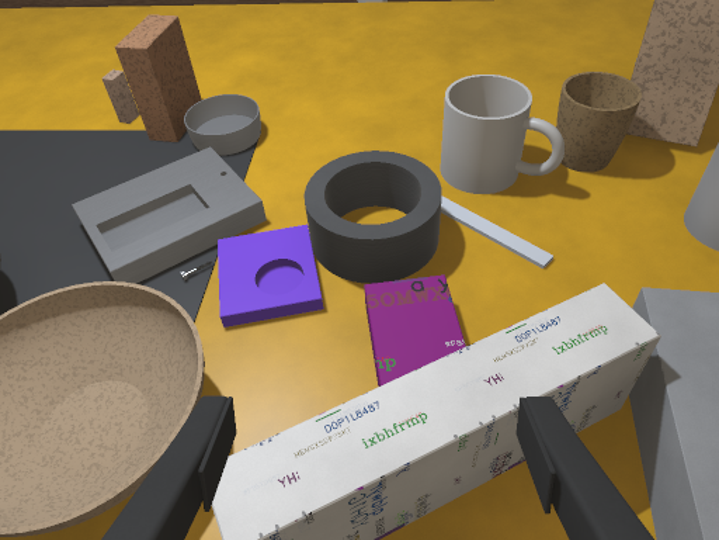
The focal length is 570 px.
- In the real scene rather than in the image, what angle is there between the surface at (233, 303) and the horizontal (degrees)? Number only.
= 0
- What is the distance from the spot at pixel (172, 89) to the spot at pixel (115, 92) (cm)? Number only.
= 7.3
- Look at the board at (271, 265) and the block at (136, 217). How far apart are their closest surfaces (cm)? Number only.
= 0.7
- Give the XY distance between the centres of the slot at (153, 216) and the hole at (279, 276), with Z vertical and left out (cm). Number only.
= 12.7
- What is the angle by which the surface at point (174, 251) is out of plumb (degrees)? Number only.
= 1
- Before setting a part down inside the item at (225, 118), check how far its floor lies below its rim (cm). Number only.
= 2.3
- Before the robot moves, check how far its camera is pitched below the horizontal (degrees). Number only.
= 47
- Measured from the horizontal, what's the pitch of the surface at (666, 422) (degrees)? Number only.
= 90
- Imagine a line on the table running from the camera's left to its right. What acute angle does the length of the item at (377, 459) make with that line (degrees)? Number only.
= 26
